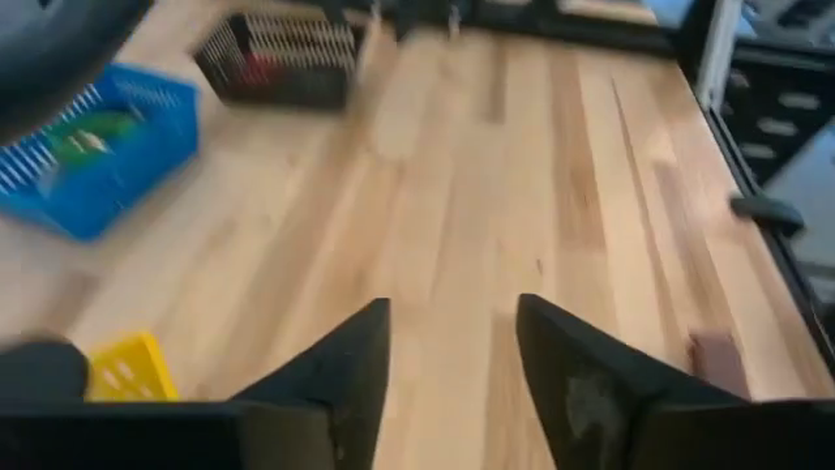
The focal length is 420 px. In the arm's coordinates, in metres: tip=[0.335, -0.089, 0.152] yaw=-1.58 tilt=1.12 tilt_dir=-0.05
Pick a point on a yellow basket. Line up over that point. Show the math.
Yellow basket: pixel (132, 377)
Where the gripper would land: below the image
Error right in the image: about -0.143 m
Error up in the image: about 0.031 m
Image right, in the arm's axes = (cos(yaw), sin(yaw)) = (cos(-1.58), sin(-1.58)) = (-0.009, -1.000)
Image up, in the arm's axes = (-sin(yaw), cos(yaw)) = (1.000, -0.009)
Move = error right * image right + error up * image up = -0.143 * (-0.009, -1.000) + 0.031 * (1.000, -0.009) = (0.032, 0.143) m
Goal = tip + move = (0.335, -0.089) + (0.032, 0.143) = (0.367, 0.054) m
Distance to move = sqrt(0.032^2 + 0.143^2) = 0.147 m
Lined up to begin with (within 0.02 m)? 0.147 >= 0.02, so no
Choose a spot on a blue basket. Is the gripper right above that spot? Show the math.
Blue basket: pixel (99, 189)
Where the gripper would land: below the image
Error right in the image: about -0.227 m
Error up in the image: about 0.165 m
Image right, in the arm's axes = (cos(yaw), sin(yaw)) = (cos(-1.58), sin(-1.58)) = (-0.009, -1.000)
Image up, in the arm's axes = (-sin(yaw), cos(yaw)) = (1.000, -0.009)
Move = error right * image right + error up * image up = -0.227 * (-0.009, -1.000) + 0.165 * (1.000, -0.009) = (0.167, 0.226) m
Goal = tip + move = (0.335, -0.089) + (0.167, 0.226) = (0.502, 0.137) m
Distance to move = sqrt(0.167^2 + 0.226^2) = 0.281 m
Lined up (within 0.02 m)? 0.281 >= 0.02, so no
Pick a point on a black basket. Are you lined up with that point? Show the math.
Black basket: pixel (311, 58)
Where the gripper would land: below the image
Error right in the image: about -0.125 m
Error up in the image: about 0.412 m
Image right, in the arm's axes = (cos(yaw), sin(yaw)) = (cos(-1.58), sin(-1.58)) = (-0.009, -1.000)
Image up, in the arm's axes = (-sin(yaw), cos(yaw)) = (1.000, -0.009)
Move = error right * image right + error up * image up = -0.125 * (-0.009, -1.000) + 0.412 * (1.000, -0.009) = (0.413, 0.121) m
Goal = tip + move = (0.335, -0.089) + (0.413, 0.121) = (0.748, 0.032) m
Distance to move = sqrt(0.413^2 + 0.121^2) = 0.430 m
Lined up (within 0.02 m)? 0.430 >= 0.02, so no
